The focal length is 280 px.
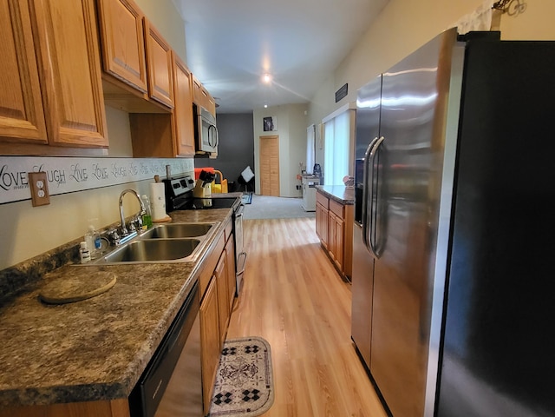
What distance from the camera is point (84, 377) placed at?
593 millimetres

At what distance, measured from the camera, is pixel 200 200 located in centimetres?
303

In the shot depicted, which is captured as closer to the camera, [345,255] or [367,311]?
[367,311]

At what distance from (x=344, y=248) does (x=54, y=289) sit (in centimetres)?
257

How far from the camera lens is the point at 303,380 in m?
1.78

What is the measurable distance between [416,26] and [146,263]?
2849mm

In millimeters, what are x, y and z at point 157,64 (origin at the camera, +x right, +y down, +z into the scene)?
(-710, -849, 1653)

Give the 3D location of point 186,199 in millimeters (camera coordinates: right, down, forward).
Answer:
(-926, -92, 2830)

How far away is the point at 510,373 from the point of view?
107 centimetres

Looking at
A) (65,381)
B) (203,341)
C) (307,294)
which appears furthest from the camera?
(307,294)

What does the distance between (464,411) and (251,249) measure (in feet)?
11.0

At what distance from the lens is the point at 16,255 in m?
1.03

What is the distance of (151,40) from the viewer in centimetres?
159

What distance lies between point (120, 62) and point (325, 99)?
220 inches

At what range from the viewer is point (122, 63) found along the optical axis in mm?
1226

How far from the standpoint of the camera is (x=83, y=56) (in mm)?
973

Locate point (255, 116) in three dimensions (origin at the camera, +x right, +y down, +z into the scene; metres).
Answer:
(-0.74, -3.07, 9.37)

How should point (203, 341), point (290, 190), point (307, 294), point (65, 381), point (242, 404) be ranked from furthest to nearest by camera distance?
point (290, 190)
point (307, 294)
point (242, 404)
point (203, 341)
point (65, 381)

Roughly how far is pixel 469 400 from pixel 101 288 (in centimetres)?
145

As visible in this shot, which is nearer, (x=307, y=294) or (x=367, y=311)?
(x=367, y=311)

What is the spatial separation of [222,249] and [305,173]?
5.89 metres

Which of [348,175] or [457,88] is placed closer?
[457,88]

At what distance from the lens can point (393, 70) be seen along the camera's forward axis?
1350mm
